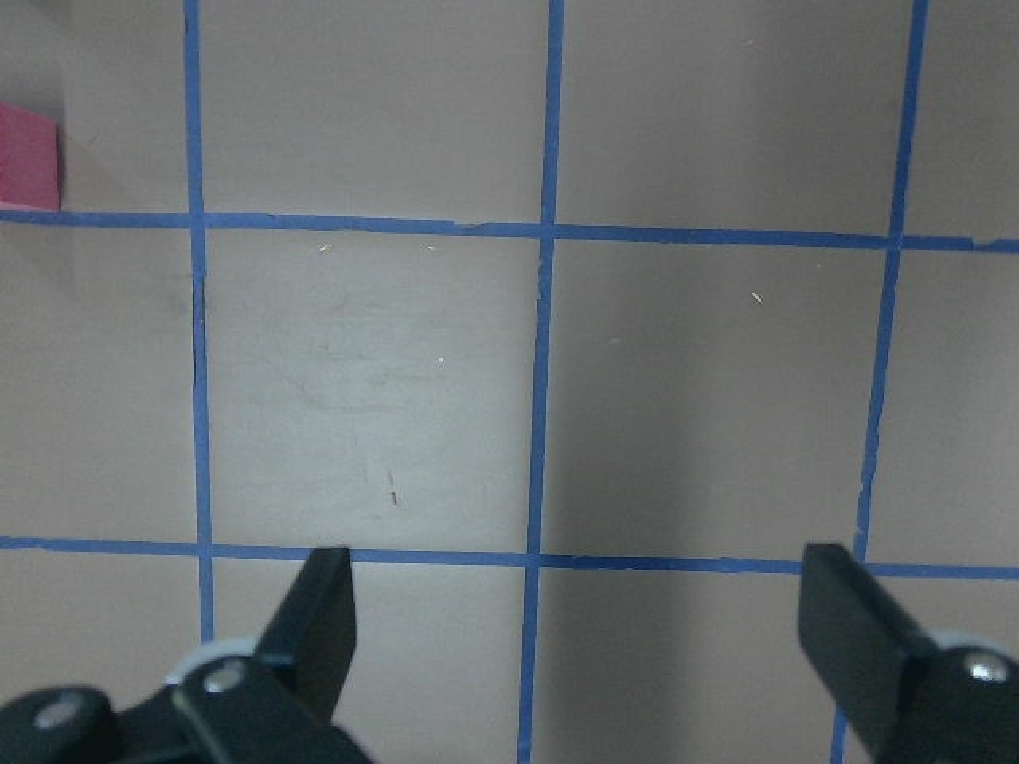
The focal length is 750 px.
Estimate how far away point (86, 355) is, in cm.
52.3
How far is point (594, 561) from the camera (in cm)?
54.9
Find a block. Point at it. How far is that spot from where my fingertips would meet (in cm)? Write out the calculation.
Where the fingertips would meet: pixel (576, 560), depth ≈ 15.9 cm
Block: pixel (29, 187), depth ≈ 47.7 cm
Forward = object depth − fingertip depth = 47.7 − 15.9 = 31.8 cm
Right of the fingertips ≈ -32.9 cm
Down from the fingertips ≈ -16.3 cm
Total distance = √(forward² + right² + down²) = √(31.8² + (-32.9)² + (-16.3)²) = 48.6 cm
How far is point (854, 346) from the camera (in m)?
0.525
